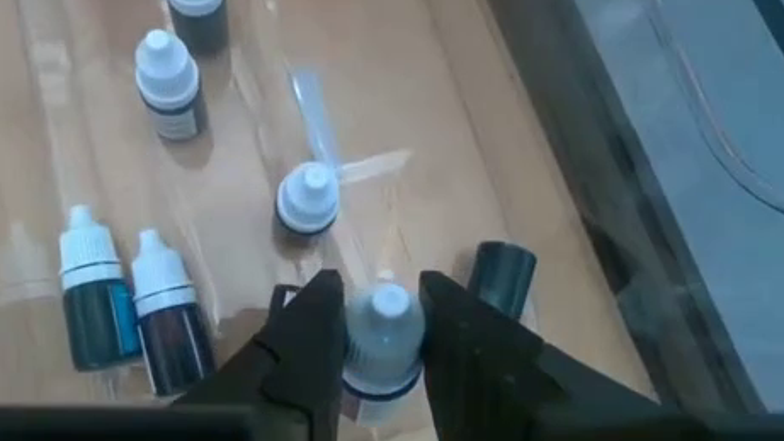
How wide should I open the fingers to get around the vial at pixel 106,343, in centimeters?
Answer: Roughly 1.6 centimeters.
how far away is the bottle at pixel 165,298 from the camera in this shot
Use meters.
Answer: It's 0.150 meters away.
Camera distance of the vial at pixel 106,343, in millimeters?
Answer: 145 millimeters or so.
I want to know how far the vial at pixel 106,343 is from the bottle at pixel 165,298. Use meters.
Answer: About 0.019 meters.
